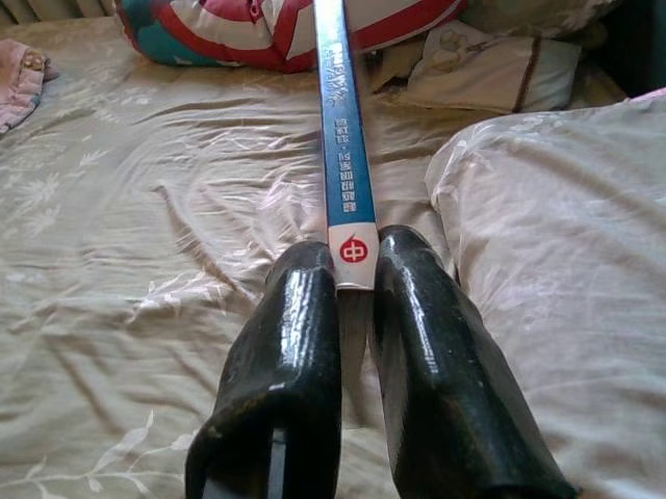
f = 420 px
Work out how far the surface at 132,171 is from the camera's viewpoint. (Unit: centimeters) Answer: 75.5 centimeters.
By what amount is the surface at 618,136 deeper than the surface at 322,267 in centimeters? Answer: 38.4 centimeters.
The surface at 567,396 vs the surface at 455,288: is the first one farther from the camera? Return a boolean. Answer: True
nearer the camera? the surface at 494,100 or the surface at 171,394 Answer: The surface at 171,394.
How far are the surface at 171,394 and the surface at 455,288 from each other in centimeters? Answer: 43.5 centimeters.
